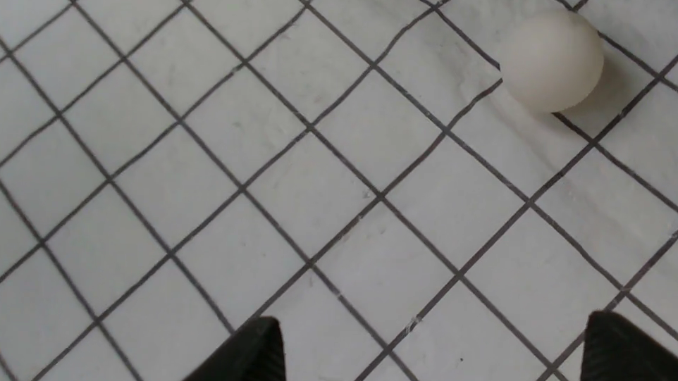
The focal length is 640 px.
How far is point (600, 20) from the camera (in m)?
0.26
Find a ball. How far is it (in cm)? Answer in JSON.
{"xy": [551, 53], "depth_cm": 23.6}
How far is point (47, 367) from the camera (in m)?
0.25
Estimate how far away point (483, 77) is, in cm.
26.0
